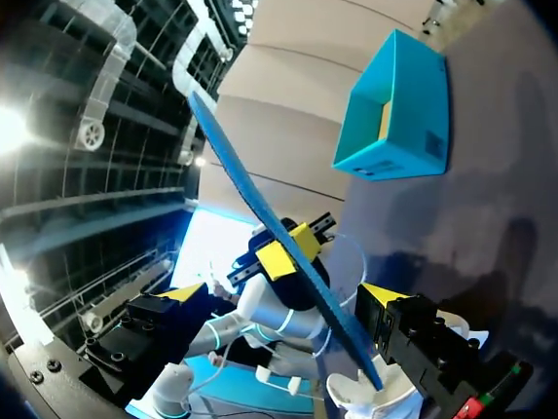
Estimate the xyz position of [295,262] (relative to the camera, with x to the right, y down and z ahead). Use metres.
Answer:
(0.009, 0.028, 0.107)

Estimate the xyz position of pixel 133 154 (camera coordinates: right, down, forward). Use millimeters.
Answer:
(-3524, -1339, 3946)

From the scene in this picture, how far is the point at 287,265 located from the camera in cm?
14.6

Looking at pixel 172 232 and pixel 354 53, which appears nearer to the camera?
pixel 354 53

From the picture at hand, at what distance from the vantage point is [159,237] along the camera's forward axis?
17.877 feet

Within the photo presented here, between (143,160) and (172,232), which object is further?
(172,232)

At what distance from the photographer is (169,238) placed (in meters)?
5.921

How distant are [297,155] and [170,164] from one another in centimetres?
504.2

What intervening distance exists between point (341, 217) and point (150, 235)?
586.7 centimetres

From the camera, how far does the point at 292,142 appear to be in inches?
69.00

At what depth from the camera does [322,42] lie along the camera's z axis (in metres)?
1.546

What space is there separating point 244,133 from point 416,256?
1.742 metres

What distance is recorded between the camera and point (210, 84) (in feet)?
16.560

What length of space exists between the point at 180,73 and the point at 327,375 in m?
5.629

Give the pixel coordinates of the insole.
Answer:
(251, 187)

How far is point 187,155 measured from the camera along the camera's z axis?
5626 mm

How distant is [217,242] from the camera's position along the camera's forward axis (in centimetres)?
185.4

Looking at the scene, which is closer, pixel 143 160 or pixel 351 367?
pixel 351 367
